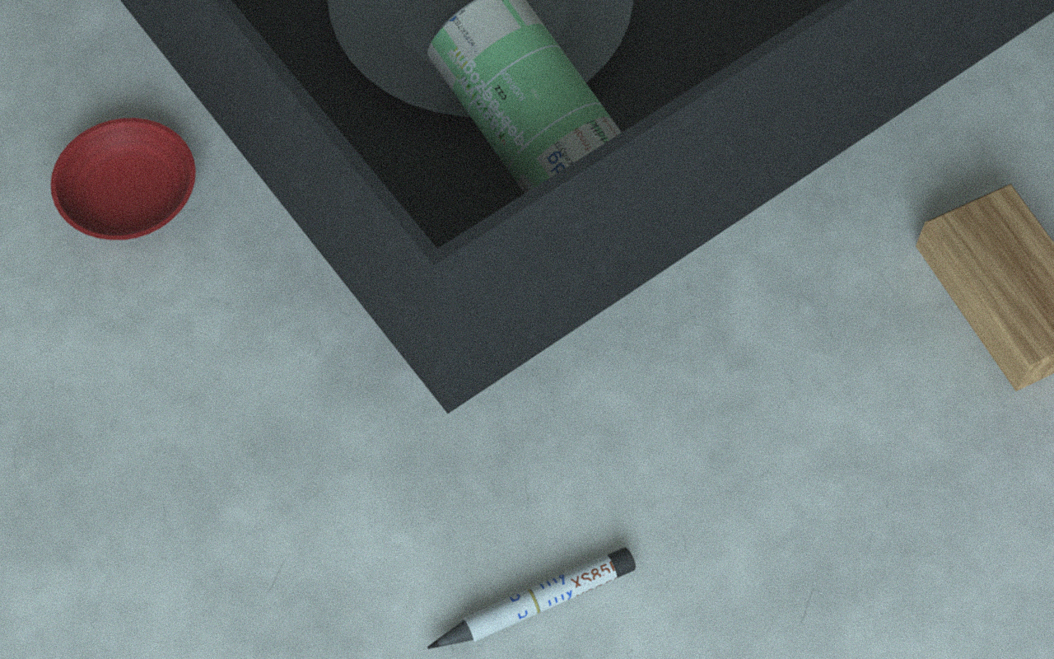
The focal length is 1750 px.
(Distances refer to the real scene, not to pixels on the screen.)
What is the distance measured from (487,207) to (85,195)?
0.242 m

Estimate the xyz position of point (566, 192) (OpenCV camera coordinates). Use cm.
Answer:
(2.0, -6.8, 87.0)

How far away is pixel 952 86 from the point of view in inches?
43.05

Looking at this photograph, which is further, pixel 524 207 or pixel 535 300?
pixel 535 300

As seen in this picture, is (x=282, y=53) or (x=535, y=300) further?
(x=282, y=53)

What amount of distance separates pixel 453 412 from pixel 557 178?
7.31 inches

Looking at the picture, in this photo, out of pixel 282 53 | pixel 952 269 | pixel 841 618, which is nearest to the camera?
pixel 841 618

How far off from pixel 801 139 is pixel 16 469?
1.584 ft

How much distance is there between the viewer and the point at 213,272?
1.031 m

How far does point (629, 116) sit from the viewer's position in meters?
1.079

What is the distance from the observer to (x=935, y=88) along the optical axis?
1.089 meters

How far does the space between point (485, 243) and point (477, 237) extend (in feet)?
0.036

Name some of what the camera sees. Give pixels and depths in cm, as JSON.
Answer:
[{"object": "marker", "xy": [539, 598], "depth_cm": 92.5}, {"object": "bowl", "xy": [123, 179], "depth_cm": 105.6}]

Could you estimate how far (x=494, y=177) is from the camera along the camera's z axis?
3.473ft

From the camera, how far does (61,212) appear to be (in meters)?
1.027

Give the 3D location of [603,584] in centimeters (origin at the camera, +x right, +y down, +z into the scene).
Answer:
(4.1, 13.6, 93.6)

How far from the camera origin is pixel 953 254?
3.285 ft

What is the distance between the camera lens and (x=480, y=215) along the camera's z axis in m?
1.046
